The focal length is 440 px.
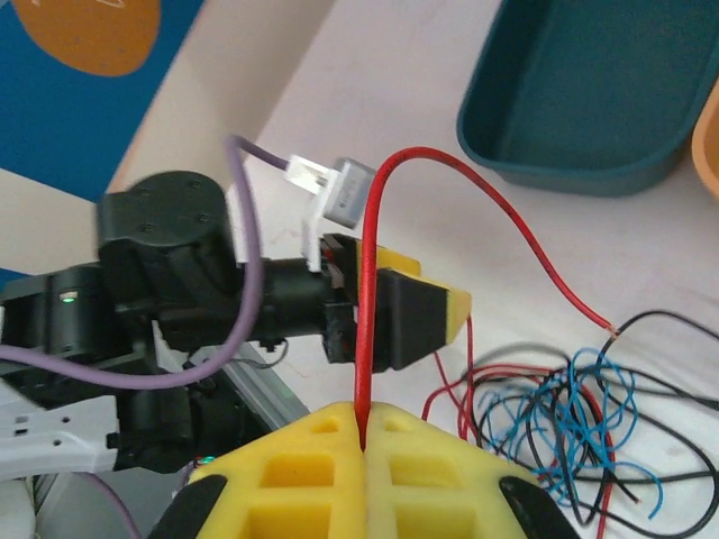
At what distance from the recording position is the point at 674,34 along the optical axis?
340mm

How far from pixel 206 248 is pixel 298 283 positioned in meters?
0.072

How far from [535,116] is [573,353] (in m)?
0.210

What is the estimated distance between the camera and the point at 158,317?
266 millimetres

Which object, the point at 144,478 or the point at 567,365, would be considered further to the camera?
the point at 144,478

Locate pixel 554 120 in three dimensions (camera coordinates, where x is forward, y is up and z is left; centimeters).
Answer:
(38.1, 12.9, -17.1)

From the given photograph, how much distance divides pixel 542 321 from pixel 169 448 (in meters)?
0.343

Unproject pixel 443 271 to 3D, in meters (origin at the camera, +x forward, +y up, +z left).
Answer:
(0.408, -0.002, -0.079)

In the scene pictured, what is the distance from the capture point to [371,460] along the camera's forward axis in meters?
0.068

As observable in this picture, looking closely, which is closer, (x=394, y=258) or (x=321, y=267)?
(x=321, y=267)

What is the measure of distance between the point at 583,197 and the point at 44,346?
386mm

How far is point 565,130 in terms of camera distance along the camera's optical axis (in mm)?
373

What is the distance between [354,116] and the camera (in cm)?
53.8

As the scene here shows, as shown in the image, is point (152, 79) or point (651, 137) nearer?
point (651, 137)

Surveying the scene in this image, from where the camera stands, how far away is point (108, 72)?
0.543 m

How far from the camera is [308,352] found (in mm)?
476

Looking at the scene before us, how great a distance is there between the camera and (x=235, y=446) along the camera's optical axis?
47.2 cm
